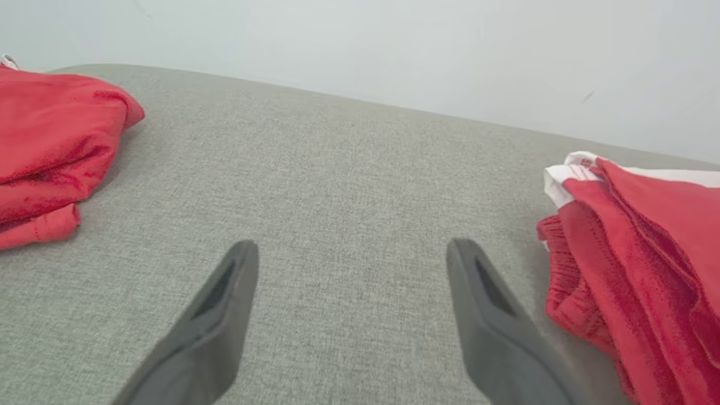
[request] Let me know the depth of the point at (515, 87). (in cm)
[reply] 63.2cm.
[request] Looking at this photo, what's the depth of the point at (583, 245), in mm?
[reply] 225mm.
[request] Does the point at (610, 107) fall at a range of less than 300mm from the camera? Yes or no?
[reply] No.
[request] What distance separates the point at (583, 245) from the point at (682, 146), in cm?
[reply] 54.9cm.
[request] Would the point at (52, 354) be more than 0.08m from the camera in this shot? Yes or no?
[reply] Yes.
